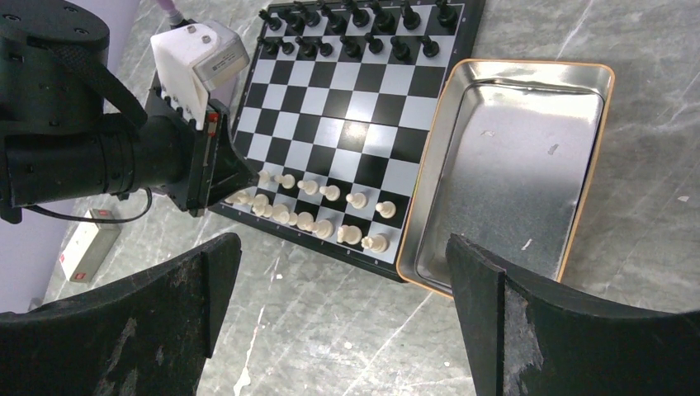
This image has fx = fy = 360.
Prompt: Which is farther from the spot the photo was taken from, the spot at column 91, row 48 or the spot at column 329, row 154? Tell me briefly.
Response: That's the spot at column 329, row 154.

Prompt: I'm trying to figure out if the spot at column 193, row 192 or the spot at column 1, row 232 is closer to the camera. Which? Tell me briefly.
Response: The spot at column 193, row 192 is closer to the camera.

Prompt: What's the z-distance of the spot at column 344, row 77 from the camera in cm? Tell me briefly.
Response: Somewhere near 39.4 cm.

